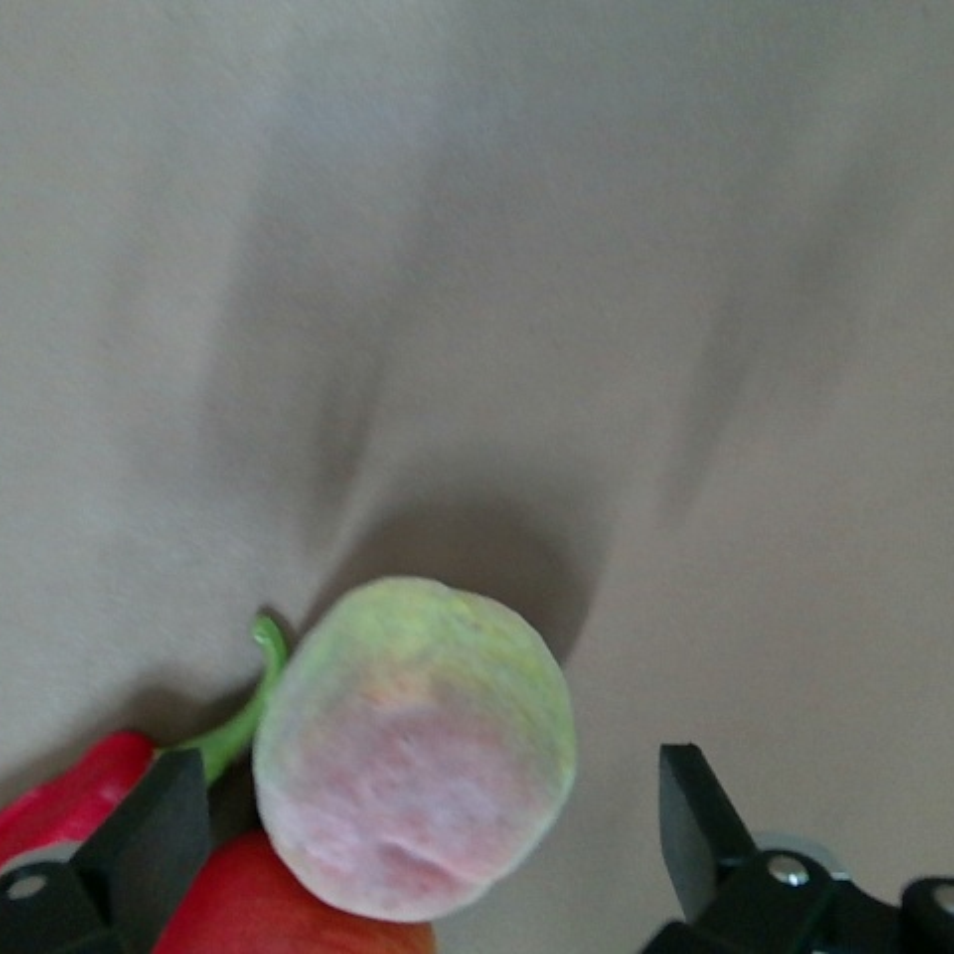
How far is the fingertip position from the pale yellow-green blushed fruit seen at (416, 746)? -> I'd put it at 0.012 metres.
